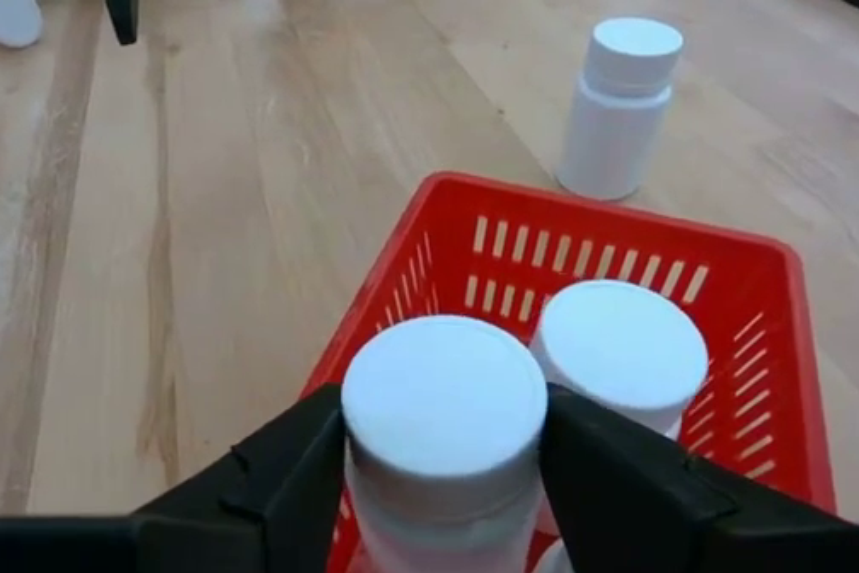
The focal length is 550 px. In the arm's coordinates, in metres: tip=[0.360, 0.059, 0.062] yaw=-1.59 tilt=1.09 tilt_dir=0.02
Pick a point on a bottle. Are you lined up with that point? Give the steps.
Bottle: at (622, 87)
Where the gripper would land if it went straight down: (437, 404)
Gap right in the image: about 0.085 m
Gap up in the image: about 0.159 m
Image right, in the arm's axes = (cos(yaw), sin(yaw)) = (cos(-1.59), sin(-1.59)) = (-0.019, -1.000)
Image up, in the arm's axes = (-sin(yaw), cos(yaw)) = (1.000, -0.019)
Move = gap right * image right + gap up * image up = 0.085 * (-0.019, -1.000) + 0.159 * (1.000, -0.019) = (0.157, -0.088) m
New position = tip + move = (0.360, 0.059) + (0.157, -0.088) = (0.517, -0.029) m
Distance to move = sqrt(0.157^2 + (-0.088)^2) = 0.180 m
Lined up (within 0.02 m)? 0.180 >= 0.02, so no
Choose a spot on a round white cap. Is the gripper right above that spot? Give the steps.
Round white cap: at (443, 399)
Where the gripper would land if it went straight down: (437, 404)
Gap right in the image: about 0.000 m
Gap up in the image: about -0.008 m
Image right, in the arm's axes = (cos(yaw), sin(yaw)) = (cos(-1.59), sin(-1.59)) = (-0.019, -1.000)
Image up, in the arm's axes = (-sin(yaw), cos(yaw)) = (1.000, -0.019)
Move = gap right * image right + gap up * image up = 0.000 * (-0.019, -1.000) + (-0.008) * (1.000, -0.019) = (-0.008, 0.000) m
New position = tip + move = (0.360, 0.059) + (-0.008, 0.000) = (0.352, 0.059) m
Distance to move = sqrt((-0.008)^2 + 0.000^2) = 0.008 m
Lined up (within 0.02 m)? 0.008 < 0.02, so yes
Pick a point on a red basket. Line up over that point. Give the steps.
Red basket: at (474, 258)
Where the gripper would land if it went straight down: (437, 404)
Gap right in the image: about 0.018 m
Gap up in the image: about 0.089 m
Image right, in the arm's axes = (cos(yaw), sin(yaw)) = (cos(-1.59), sin(-1.59)) = (-0.019, -1.000)
Image up, in the arm's axes = (-sin(yaw), cos(yaw)) = (1.000, -0.019)
Move = gap right * image right + gap up * image up = 0.018 * (-0.019, -1.000) + 0.089 * (1.000, -0.019) = (0.089, -0.020) m
New position = tip + move = (0.360, 0.059) + (0.089, -0.020) = (0.449, 0.039) m
Distance to move = sqrt(0.089^2 + (-0.020)^2) = 0.091 m
Already lined up (within 0.02 m)? 0.091 >= 0.02, so no
